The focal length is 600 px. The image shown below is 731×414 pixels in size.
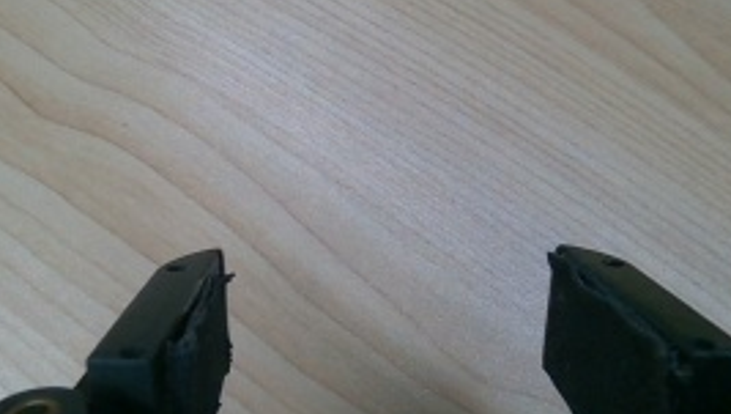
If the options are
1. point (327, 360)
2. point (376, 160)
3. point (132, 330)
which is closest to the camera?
point (132, 330)

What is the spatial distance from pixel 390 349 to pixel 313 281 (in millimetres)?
24

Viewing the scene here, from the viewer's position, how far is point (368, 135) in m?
0.157

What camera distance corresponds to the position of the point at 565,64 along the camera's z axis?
166 mm

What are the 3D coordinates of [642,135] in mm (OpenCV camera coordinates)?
(71, -18, 157)

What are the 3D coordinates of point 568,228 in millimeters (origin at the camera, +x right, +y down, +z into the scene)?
(49, 6, 147)

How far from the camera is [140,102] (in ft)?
0.527

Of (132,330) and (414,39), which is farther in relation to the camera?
(414,39)

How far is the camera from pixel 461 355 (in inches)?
5.29

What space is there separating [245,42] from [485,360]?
0.107 meters

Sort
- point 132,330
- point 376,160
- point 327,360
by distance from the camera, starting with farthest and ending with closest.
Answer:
point 376,160, point 327,360, point 132,330

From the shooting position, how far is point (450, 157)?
0.154 metres

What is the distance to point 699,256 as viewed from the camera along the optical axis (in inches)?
5.69

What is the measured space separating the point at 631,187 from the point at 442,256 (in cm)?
5.1

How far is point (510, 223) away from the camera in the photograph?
0.147m

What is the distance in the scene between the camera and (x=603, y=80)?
6.44 inches

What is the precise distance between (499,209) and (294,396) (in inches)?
2.62

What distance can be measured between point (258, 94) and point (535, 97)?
0.241 ft

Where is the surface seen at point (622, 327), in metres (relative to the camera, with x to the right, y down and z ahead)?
(0.033, 0.016, 0.078)

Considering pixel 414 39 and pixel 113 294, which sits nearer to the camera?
pixel 113 294

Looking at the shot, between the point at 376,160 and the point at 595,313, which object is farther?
the point at 376,160

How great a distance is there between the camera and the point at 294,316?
137mm

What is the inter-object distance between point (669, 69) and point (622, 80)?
13 mm
